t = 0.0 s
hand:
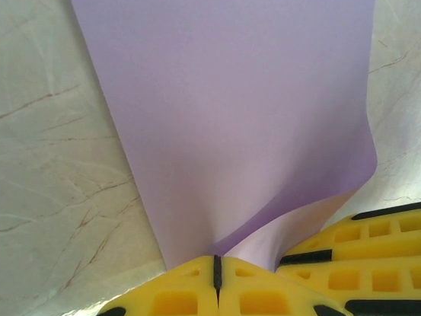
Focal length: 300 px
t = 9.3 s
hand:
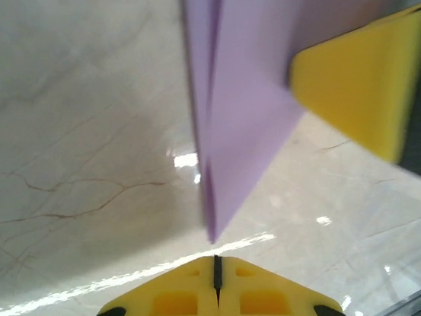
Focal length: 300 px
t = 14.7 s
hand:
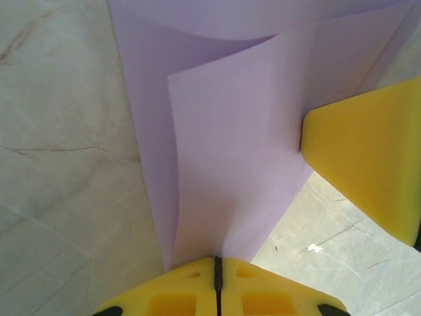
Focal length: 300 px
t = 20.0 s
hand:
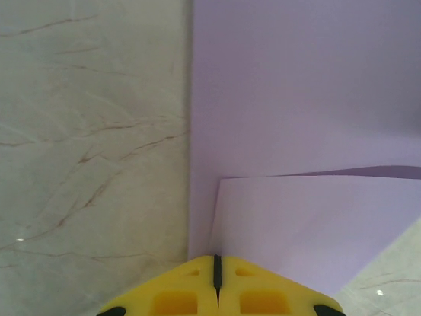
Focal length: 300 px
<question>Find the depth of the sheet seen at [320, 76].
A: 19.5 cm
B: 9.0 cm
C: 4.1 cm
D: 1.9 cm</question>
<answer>B</answer>
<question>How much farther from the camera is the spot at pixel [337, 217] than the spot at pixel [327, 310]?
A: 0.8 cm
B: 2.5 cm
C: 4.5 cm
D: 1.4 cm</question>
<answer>C</answer>
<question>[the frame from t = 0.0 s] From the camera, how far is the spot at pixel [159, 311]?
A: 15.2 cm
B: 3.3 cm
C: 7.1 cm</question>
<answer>C</answer>
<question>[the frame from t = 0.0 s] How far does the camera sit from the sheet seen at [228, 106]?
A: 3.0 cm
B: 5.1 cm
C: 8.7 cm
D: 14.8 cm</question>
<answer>C</answer>
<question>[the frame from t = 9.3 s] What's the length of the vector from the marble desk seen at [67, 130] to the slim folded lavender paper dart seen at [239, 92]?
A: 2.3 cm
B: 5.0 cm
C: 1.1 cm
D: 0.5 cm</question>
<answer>B</answer>
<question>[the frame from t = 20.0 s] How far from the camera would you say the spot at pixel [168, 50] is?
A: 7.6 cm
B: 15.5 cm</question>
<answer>A</answer>
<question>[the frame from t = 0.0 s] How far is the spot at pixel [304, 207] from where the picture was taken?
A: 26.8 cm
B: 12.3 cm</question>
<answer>B</answer>
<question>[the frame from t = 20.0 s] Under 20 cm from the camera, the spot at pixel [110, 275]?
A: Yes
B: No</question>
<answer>A</answer>
